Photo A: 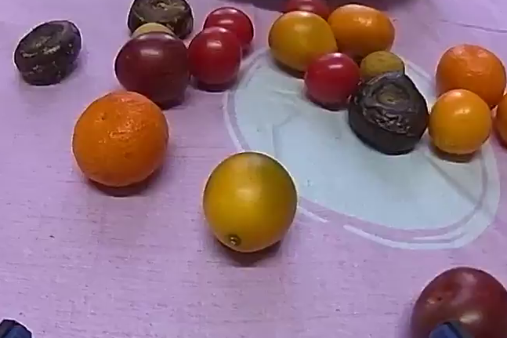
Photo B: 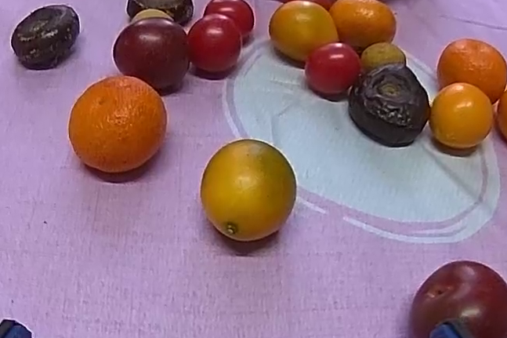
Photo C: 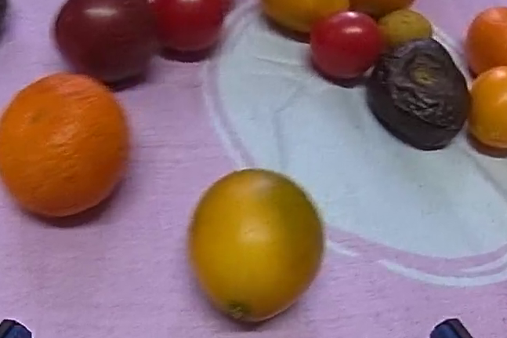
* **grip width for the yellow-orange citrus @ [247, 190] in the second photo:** 1.4 in
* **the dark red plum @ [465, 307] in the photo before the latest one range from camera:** 5.9 in
